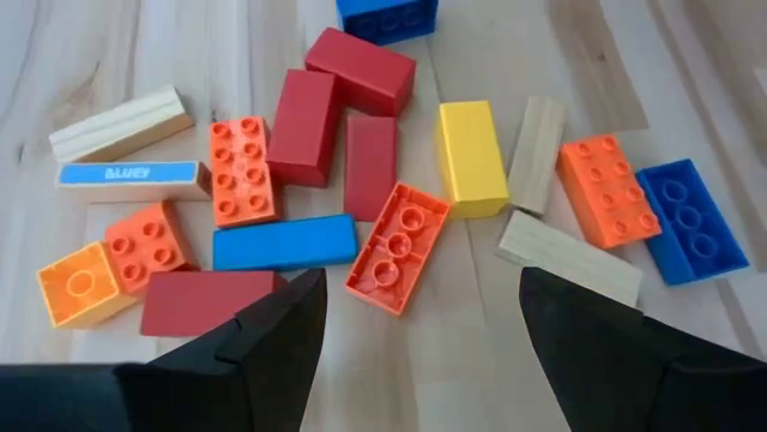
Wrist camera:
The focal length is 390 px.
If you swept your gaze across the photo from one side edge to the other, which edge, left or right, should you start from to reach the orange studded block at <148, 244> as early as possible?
left
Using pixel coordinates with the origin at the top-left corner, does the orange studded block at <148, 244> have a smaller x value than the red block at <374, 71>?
yes
